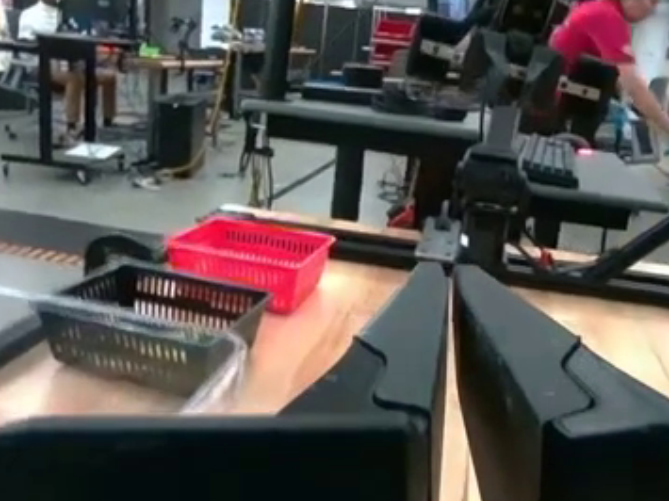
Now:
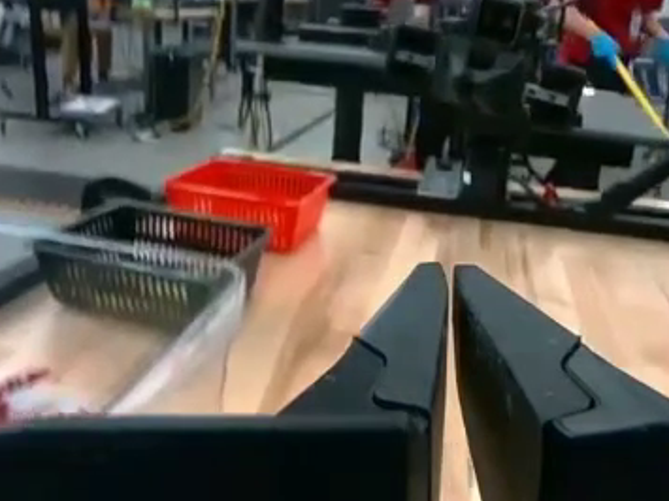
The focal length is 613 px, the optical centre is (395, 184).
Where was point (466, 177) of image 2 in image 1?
[464, 240]
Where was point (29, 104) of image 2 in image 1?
[32, 148]
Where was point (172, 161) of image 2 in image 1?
[172, 207]
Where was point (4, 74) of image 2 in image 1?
[10, 118]
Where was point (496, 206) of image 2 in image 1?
[493, 269]
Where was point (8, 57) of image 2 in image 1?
[14, 101]
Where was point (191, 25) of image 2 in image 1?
[196, 74]
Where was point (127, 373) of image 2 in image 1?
hidden
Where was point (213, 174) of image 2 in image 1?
[215, 233]
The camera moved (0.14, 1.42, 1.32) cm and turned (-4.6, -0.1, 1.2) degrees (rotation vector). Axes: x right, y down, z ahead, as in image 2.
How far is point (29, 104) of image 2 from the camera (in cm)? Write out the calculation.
In image 1: (32, 148)
Lens distortion: small
Without the rotation = (32, 148) rotated by (4.6, 0.1, -1.2) degrees = (30, 106)
Shift in y = 106 − 104 = 2 px, too small to triangulate
Depth ≈ 449.4 cm
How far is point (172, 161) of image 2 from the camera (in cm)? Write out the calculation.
In image 1: (172, 207)
Lens distortion: small
Without the rotation = (172, 207) rotated by (4.6, 0.1, -1.2) degrees = (173, 162)
Shift in x = 173 − 172 = 1 px, too small to triangulate
Depth ≈ 370.8 cm
